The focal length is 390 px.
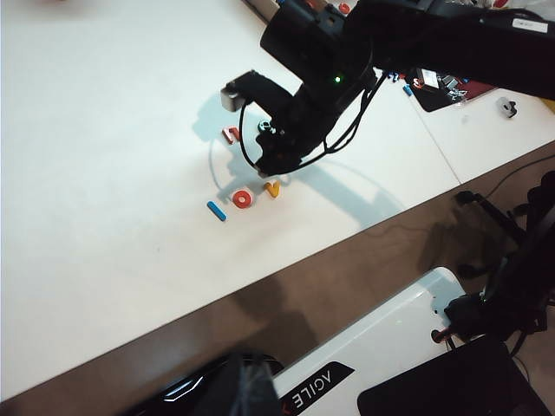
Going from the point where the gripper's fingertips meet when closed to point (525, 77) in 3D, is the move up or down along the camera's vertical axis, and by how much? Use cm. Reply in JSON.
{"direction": "up", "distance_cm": 14.4}

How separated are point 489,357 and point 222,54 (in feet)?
2.093

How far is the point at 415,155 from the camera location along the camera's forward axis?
2.425 feet

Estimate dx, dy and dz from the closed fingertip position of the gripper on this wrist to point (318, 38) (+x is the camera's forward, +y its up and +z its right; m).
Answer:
(0.281, 0.200, 0.041)

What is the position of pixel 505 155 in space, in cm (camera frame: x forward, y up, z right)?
(86.3, 11.7, 48.0)

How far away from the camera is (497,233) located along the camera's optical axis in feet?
6.610

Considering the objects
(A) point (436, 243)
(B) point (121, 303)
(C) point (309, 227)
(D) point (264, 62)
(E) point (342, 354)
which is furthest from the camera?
(A) point (436, 243)

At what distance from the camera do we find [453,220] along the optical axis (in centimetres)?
192.0

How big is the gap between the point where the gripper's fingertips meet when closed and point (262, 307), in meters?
1.296

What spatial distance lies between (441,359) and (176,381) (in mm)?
848

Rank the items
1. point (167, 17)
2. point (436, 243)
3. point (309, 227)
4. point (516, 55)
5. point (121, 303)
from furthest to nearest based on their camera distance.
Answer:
point (436, 243)
point (167, 17)
point (309, 227)
point (121, 303)
point (516, 55)

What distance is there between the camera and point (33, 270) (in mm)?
414

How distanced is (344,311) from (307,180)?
98.5 cm

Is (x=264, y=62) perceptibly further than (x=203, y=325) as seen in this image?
No

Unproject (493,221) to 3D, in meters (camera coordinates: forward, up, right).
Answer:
(2.044, -0.064, 1.079)

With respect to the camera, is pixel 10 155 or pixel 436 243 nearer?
pixel 10 155

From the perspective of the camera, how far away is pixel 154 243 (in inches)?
18.73

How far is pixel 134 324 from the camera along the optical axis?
1.423 feet

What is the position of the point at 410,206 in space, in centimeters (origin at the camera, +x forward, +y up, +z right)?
(68.2, 0.4, 21.7)

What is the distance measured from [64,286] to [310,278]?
1.121 meters

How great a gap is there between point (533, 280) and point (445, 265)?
1.389 m

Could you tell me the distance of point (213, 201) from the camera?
0.529 meters

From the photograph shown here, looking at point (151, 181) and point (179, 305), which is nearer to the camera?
point (179, 305)

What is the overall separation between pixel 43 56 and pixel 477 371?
0.750 meters

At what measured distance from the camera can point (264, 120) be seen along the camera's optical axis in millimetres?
622

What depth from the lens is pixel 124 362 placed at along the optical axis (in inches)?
44.40

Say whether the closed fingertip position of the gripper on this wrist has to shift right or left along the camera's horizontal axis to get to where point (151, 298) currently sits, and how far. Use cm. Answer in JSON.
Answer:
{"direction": "left", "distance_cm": 14.3}
